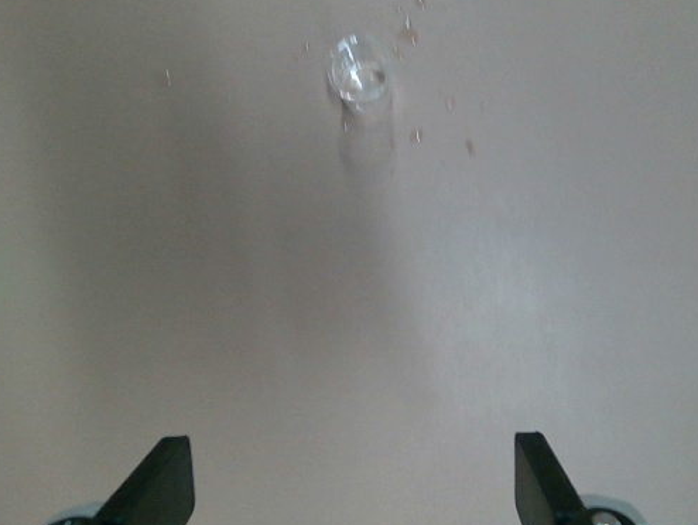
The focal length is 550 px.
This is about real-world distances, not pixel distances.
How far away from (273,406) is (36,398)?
22.4cm

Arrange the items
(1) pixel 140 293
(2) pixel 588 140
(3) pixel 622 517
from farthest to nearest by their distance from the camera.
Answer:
(1) pixel 140 293, (2) pixel 588 140, (3) pixel 622 517

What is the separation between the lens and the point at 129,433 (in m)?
0.52

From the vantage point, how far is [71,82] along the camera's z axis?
521 mm

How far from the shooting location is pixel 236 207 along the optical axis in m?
0.50

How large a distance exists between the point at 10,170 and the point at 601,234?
0.54 m

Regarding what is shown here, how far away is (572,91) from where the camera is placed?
0.46 metres

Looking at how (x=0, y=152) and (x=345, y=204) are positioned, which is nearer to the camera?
(x=345, y=204)

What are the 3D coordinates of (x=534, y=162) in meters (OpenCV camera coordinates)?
(0.162, -0.088, 0.463)

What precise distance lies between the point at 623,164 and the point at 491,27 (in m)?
0.17

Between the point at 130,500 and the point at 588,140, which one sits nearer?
the point at 130,500

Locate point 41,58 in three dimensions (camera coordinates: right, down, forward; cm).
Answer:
(-28.7, -19.1, 52.5)

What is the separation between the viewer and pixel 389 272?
0.48 metres

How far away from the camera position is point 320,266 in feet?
1.61

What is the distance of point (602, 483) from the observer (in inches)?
18.14

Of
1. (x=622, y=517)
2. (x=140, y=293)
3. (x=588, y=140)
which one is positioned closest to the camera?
(x=622, y=517)

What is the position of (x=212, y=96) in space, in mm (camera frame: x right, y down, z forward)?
(-123, -151, 502)

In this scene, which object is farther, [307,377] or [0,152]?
[0,152]

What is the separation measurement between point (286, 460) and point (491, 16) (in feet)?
1.42

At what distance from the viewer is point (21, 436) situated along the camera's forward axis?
0.53m

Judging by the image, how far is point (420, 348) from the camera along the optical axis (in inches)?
18.90

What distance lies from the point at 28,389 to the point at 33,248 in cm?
13.1

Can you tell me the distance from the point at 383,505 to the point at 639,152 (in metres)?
0.38
